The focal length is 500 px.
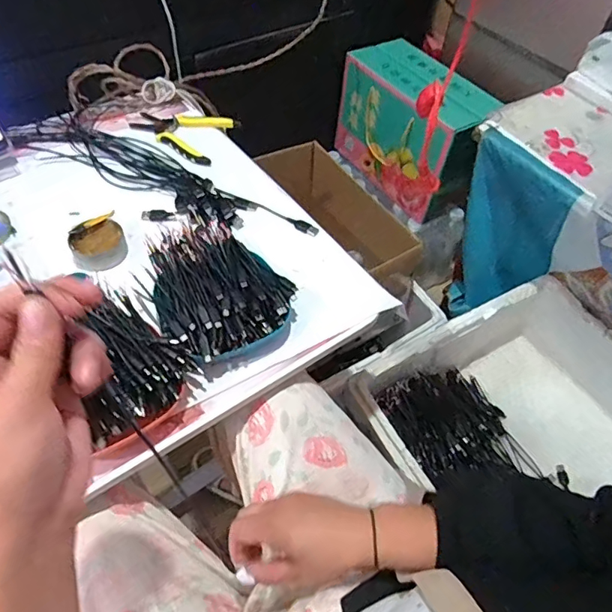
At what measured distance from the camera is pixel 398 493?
520mm

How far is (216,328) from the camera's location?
0.49 meters

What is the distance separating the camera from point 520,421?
2.900 ft

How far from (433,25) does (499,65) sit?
0.620ft

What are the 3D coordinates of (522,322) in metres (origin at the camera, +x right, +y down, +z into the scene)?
(0.418, 0.031, 0.957)

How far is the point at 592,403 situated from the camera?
0.88m

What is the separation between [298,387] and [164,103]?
54.3 centimetres

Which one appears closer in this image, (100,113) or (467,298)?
(100,113)

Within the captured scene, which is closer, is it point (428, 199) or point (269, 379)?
point (269, 379)

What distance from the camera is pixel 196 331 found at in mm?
499

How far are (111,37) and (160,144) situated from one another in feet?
0.63

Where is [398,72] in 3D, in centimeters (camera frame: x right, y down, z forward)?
(18.7, -47.1, 99.9)

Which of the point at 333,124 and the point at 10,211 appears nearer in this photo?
the point at 10,211

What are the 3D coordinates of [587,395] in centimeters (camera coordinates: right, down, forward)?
(50.4, 16.1, 88.7)

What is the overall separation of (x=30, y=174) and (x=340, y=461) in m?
0.58

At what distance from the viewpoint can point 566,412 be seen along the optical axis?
88.8 centimetres

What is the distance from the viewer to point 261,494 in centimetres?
53.9

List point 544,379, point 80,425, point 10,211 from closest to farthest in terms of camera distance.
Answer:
point 80,425, point 10,211, point 544,379

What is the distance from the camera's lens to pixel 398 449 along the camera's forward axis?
2.416ft

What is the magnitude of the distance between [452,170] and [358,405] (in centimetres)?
57.0

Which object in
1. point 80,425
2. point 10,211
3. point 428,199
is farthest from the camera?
point 428,199

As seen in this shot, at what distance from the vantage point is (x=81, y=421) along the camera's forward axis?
0.28 metres

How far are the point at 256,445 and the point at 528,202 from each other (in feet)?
1.90
